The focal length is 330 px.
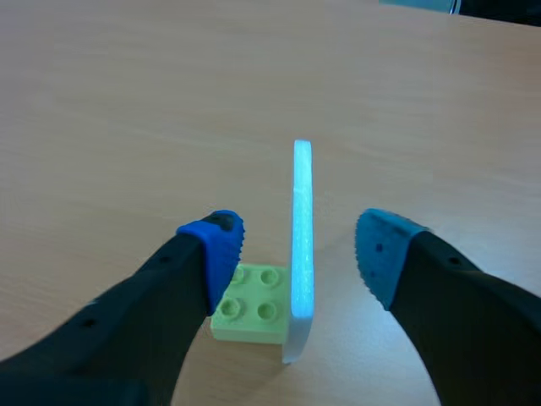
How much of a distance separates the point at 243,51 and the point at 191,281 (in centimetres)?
26.5

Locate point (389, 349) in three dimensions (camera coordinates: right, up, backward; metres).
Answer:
(0.056, -0.068, -0.161)

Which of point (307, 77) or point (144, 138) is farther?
point (307, 77)

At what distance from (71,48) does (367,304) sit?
0.32m

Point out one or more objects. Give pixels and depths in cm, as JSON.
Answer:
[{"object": "green brick", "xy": [249, 315], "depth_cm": 14.5}]

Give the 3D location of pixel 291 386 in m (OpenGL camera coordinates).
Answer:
(0.008, -0.080, -0.149)

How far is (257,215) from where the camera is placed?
202mm

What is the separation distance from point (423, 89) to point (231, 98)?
6.71 inches

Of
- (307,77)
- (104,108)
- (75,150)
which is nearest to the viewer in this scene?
(75,150)

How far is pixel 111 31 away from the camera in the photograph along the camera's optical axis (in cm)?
31.4

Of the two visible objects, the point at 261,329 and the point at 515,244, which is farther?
the point at 515,244

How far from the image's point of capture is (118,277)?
0.17 m

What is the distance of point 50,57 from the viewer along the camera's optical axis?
0.930 ft

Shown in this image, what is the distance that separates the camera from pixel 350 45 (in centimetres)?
32.9

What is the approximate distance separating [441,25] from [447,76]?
0.11 meters

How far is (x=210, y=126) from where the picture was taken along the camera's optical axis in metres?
0.24

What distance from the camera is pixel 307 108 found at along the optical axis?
10.42 inches

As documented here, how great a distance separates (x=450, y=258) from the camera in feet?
0.32
